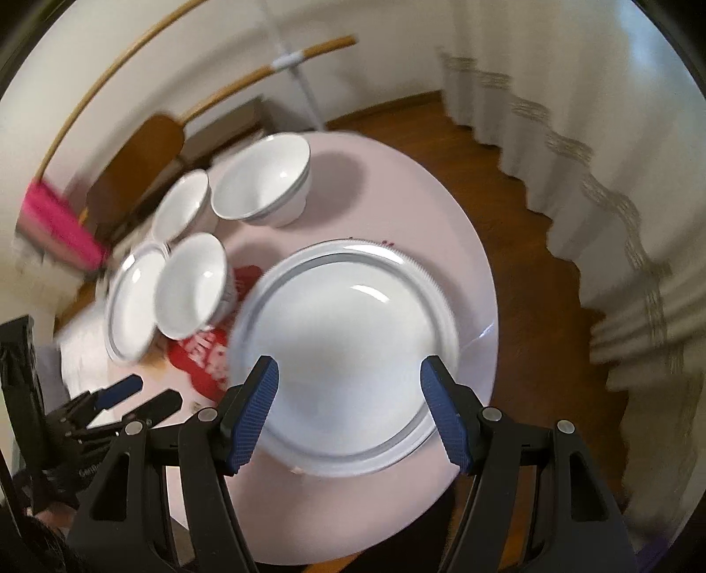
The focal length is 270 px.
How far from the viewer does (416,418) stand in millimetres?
193

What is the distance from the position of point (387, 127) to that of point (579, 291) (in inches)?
49.27

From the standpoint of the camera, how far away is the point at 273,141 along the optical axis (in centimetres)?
27.8

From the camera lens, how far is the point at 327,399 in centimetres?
21.9

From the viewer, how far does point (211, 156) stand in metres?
1.101

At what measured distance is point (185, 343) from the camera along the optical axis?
282 mm

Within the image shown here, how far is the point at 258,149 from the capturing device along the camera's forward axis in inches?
11.10

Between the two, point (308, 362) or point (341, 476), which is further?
point (308, 362)

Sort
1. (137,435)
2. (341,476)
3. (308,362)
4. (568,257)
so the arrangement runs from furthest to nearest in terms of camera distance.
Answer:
(568,257) → (308,362) → (341,476) → (137,435)

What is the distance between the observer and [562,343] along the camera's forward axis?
27.40 inches

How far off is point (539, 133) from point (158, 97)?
5.491ft

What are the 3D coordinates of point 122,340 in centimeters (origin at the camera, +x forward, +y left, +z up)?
(30.7, 34.7, -8.0)

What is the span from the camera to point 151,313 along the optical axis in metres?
0.310

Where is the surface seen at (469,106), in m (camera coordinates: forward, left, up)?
(1.006, -0.591, 0.885)

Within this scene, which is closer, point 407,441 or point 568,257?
point 407,441

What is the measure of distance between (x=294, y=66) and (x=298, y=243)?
3.383ft

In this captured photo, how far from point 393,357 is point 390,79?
1.642m

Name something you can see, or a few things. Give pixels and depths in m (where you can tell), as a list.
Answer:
- pink cloth (58,225)
- wooden floor (529,264): 0.830 m
